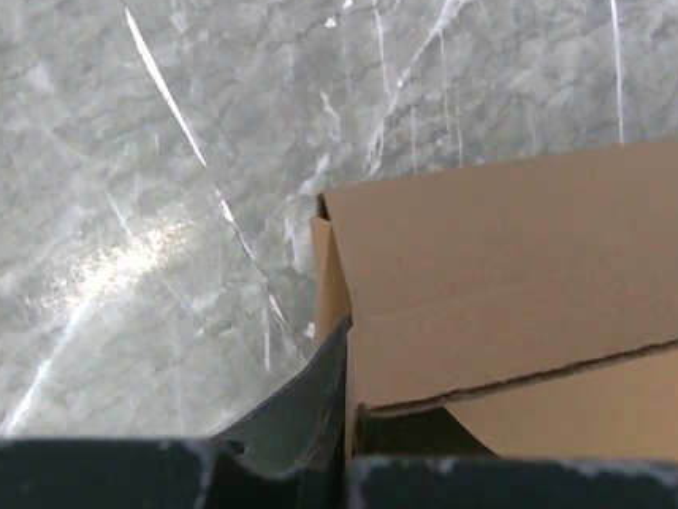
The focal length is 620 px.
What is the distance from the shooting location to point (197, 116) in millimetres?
241

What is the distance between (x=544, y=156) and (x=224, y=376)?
151 millimetres

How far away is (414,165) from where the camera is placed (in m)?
0.250

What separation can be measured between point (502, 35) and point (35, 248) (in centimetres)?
20.1

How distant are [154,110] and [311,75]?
0.061 metres

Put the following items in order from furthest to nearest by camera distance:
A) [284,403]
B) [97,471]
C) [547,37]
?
[547,37] > [284,403] > [97,471]

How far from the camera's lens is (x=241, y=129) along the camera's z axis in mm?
243

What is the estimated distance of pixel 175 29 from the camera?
9.44 inches

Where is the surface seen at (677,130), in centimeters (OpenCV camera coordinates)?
(15.2, -5.6, 26.5)

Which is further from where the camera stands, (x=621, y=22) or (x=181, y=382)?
(x=621, y=22)

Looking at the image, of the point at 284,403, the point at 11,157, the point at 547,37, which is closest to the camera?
the point at 284,403

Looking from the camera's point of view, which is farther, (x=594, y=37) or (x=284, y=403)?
(x=594, y=37)

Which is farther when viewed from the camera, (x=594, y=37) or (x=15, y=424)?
(x=594, y=37)

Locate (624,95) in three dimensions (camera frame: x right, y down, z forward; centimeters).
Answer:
(12.6, -7.0, 26.2)

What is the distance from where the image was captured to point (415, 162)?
25.1 cm

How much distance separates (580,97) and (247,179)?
0.145 m

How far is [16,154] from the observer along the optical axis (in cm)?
23.4

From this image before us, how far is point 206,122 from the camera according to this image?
24.1cm

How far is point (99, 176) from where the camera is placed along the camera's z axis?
0.237 m

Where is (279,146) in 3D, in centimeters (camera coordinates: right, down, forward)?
(-2.3, -4.2, 24.5)

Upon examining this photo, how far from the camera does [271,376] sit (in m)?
0.245

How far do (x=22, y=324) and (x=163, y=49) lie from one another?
0.372ft

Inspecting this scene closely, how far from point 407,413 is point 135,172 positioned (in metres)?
0.180
